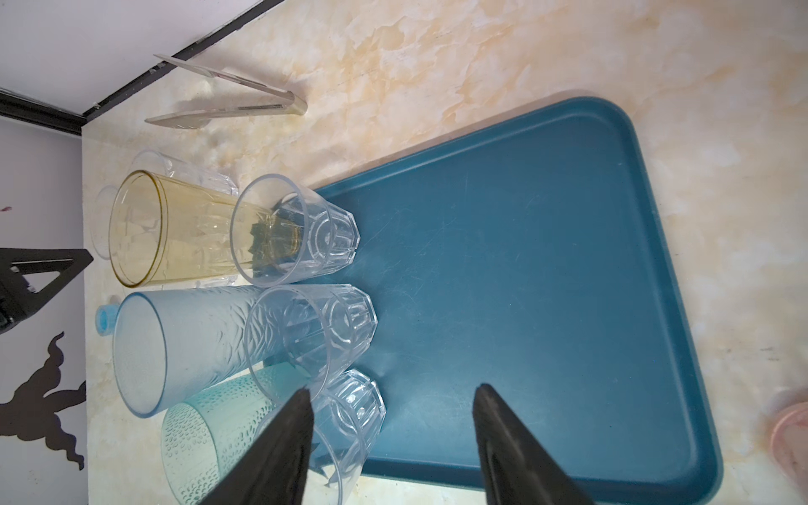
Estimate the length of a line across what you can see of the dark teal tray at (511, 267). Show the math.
Real span ~ 25.0 cm
Opposite edges: (366, 372), (677, 289)
Apparent span = sqrt((677 - 366)**2 + (372 - 289)**2) = 322 px
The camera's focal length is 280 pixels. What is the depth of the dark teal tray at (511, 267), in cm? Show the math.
Depth = focal length * real span / apparent span = 280 * 25.0 / 322 = 21.7 cm
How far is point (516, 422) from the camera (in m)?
0.074
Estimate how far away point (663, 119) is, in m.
0.198
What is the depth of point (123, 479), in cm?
46.7
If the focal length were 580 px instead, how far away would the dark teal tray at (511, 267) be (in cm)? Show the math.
Depth = focal length * real span / apparent span = 580 * 25.0 / 322 = 45.0 cm
